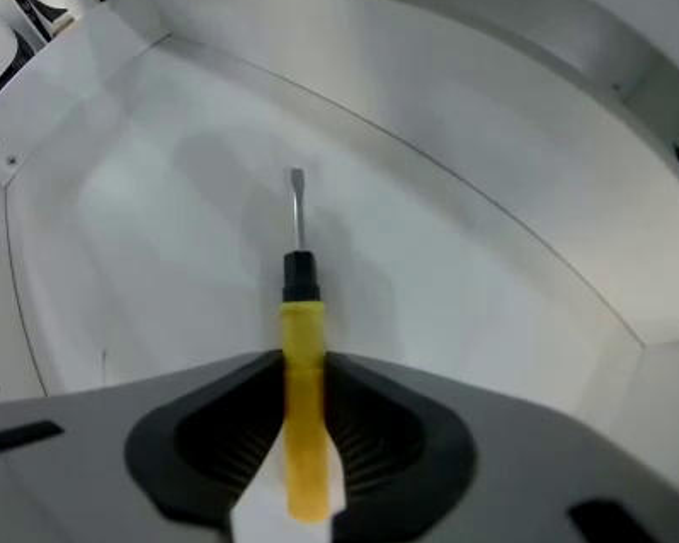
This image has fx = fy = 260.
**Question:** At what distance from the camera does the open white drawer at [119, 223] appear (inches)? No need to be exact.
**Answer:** About 5in

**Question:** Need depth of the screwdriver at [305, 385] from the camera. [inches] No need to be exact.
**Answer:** About 4in

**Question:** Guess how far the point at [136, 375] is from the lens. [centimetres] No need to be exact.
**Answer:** About 11cm

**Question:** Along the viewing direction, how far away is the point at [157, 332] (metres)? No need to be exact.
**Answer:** About 0.12m

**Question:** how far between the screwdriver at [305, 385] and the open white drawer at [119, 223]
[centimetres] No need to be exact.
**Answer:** About 15cm

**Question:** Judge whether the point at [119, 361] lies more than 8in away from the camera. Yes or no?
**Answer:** No

